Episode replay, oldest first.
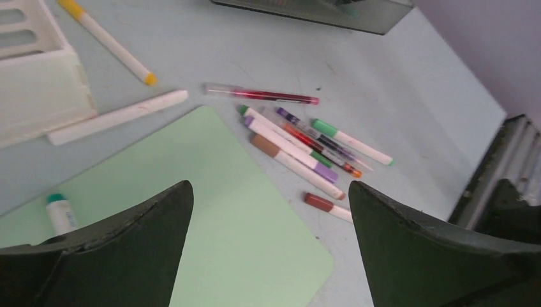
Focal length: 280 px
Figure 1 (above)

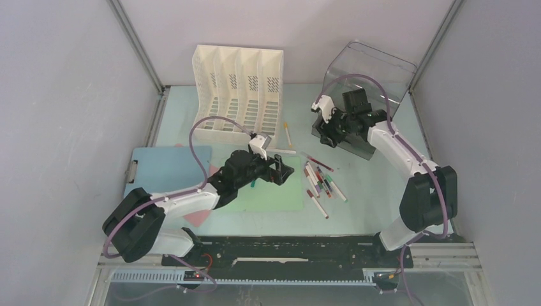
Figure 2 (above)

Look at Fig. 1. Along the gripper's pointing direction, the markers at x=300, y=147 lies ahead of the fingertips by 12.2 cm.
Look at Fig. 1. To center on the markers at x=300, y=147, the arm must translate right.
